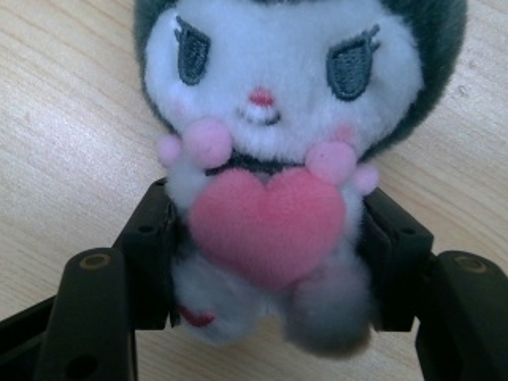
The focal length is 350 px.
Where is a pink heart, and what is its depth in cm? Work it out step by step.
Position in the image: (267, 227)
Endpoints: (237, 272), (296, 169)
Size in pixels = sqrt((296 - 237)^2 + (272 - 169)^2) = 119 px
Real size ≈ 2.6 cm
Depth = focal length * real size / size in pixels = 350 * 2.6 / 119 = 7.6 cm
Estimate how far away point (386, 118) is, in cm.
7.2
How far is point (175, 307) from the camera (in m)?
0.082
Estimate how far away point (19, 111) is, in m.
0.115
